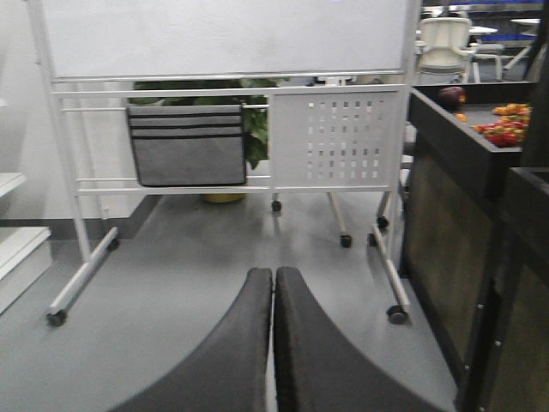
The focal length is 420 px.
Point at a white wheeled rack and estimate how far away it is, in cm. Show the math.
Position in the image: (336, 136)
Endpoints: (62, 162), (399, 164)
Size in the image = √((399 - 62)² + (164 - 162)²) = 337 px
Real size ≈ 122.0 cm
Distance from the camera = focal length × real size / size in the image = 420 × 122.0 / 337 = 152.0 cm
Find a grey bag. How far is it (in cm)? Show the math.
Position in the image: (184, 145)
Endpoints: (132, 146), (242, 144)
Size in the image = √((242 - 132)² + (146 - 144)²) = 110 px
Real size ≈ 39.8 cm
Distance from the camera = focal length × real size / size in the image = 420 × 39.8 / 110 = 152.0 cm
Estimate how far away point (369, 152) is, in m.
1.52
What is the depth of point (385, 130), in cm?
148.6
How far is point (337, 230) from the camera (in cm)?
213.8
